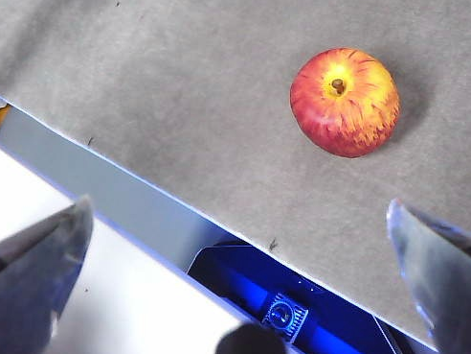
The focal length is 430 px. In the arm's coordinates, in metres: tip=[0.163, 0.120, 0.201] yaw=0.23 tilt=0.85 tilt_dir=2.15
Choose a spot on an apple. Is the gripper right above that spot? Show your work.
Apple: at (344, 93)
Going straight down, the gripper lands at: (343, 270)
Error right in the picture ≈ 0.020 m
Error up in the picture ≈ 0.101 m
Picture right, in the arm's axes = (cos(yaw), sin(yaw)) = (cos(0.23), sin(0.23)) = (0.974, 0.228)
Picture up, in the arm's axes = (-sin(yaw), cos(yaw)) = (-0.228, 0.974)
Move = error right · picture right + error up · picture up = 0.020 · (0.974, 0.228) + 0.101 · (-0.228, 0.974) = (-0.004, 0.103) m
New position = tip + move = (0.163, 0.120) + (-0.004, 0.103) = (0.159, 0.223) m
Distance to move = √((-0.004)² + 0.103²) = 0.103 m
Lined up (within 0.02 m)? 0.103 ≥ 0.02, so no
